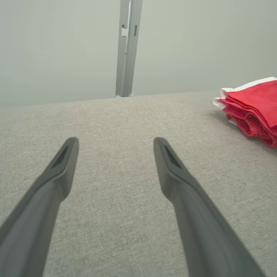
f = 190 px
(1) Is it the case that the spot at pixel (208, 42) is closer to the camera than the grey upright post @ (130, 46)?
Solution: No.
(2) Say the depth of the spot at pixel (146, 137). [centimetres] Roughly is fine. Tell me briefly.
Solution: The spot at pixel (146, 137) appears at a camera distance of 32 centimetres.
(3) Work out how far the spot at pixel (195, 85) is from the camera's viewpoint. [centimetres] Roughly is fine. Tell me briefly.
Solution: The z-distance from the camera to the spot at pixel (195, 85) is 93 centimetres.
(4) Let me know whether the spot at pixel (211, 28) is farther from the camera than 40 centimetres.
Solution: Yes.
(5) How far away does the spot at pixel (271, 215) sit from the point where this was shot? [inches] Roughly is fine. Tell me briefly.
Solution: The depth of the spot at pixel (271, 215) is 9 inches.
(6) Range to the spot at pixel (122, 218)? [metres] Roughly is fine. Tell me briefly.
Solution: The distance between the lens and the spot at pixel (122, 218) is 0.20 metres.
